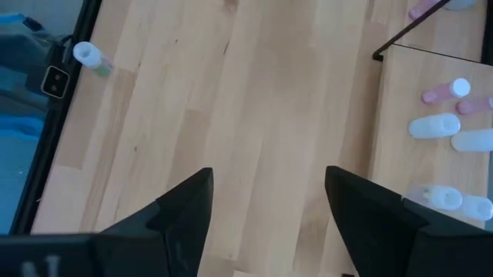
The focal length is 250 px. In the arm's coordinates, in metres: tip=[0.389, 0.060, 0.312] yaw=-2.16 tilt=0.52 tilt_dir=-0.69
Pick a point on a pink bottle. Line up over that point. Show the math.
Pink bottle: pixel (456, 88)
Going straight down, the gripper lands at: (240, 175)
Offset right in the picture ~ 0.307 m
Offset up in the picture ~ 0.124 m
Picture right, in the arm's axes = (cos(yaw), sin(yaw)) = (cos(-2.16), sin(-2.16)) = (-0.556, -0.831)
Picture up, in the arm's axes = (-sin(yaw), cos(yaw)) = (0.831, -0.556)
Move = offset right * picture right + offset up * picture up = 0.307 * (-0.556, -0.831) + 0.124 * (0.831, -0.556) = (-0.068, -0.324) m
Goal = tip + move = (0.389, 0.060) + (-0.068, -0.324) = (0.321, -0.264) m
Distance to move = sqrt((-0.068)**2 + (-0.324)**2) = 0.331 m
Lined up to begin with (within 0.02 m)? 0.331 >= 0.02, so no
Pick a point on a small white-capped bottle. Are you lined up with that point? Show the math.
Small white-capped bottle: pixel (439, 125)
Going straight down, the gripper lands at: (240, 175)
Offset right in the picture ~ 0.281 m
Offset up in the picture ~ 0.071 m
Picture right, in the arm's axes = (cos(yaw), sin(yaw)) = (cos(-2.16), sin(-2.16)) = (-0.556, -0.831)
Picture up, in the arm's axes = (-sin(yaw), cos(yaw)) = (0.831, -0.556)
Move = offset right * picture right + offset up * picture up = 0.281 * (-0.556, -0.831) + 0.071 * (0.831, -0.556) = (-0.097, -0.273) m
Goal = tip + move = (0.389, 0.060) + (-0.097, -0.273) = (0.292, -0.213) m
Distance to move = sqrt((-0.097)**2 + (-0.273)**2) = 0.290 m
Lined up (within 0.02 m)? 0.290 >= 0.02, so no
